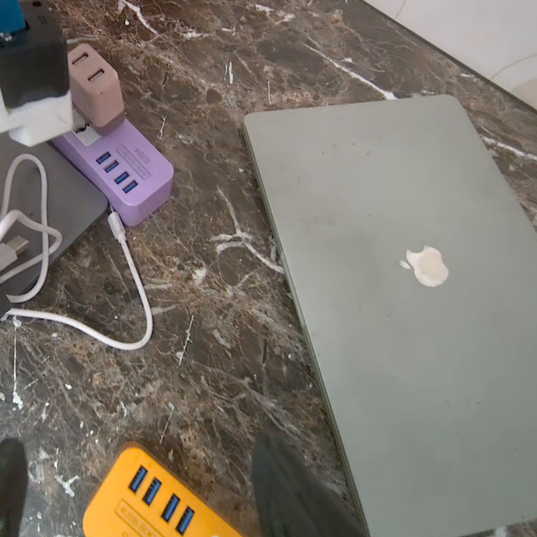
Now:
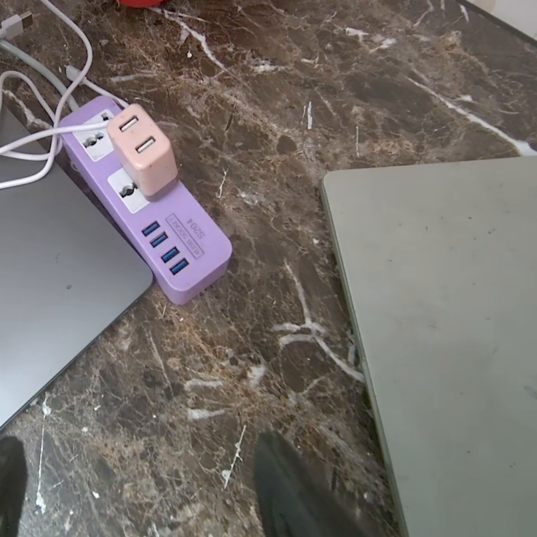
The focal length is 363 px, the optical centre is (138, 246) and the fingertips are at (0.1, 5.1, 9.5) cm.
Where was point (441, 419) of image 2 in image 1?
[340, 289]
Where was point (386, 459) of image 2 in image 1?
[303, 324]
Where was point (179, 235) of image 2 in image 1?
[128, 162]
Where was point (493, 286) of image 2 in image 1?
[372, 192]
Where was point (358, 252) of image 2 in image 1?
[274, 172]
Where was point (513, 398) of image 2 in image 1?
[389, 269]
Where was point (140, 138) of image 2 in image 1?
[92, 70]
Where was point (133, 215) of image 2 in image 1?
[87, 148]
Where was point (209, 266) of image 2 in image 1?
[155, 185]
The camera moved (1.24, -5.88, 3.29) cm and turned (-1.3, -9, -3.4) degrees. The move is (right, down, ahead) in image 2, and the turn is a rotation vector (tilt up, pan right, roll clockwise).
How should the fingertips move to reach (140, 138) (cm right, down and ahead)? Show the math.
Same point in image 1: (92, 70)
Lens distortion: small, but non-square pixels can throw off triangulation
Depth by eye: about 21.3 cm
Right of the camera: about 0.1 cm
Down from the camera: about -5.9 cm
From the fingertips = (right, down, depth) - fingertips = (0.1, -5.9, 21.3) - (0.1, 5.1, 9.5) = (0.0, -11.0, 11.8) cm
If I closed now, would that point be between the fingertips? no
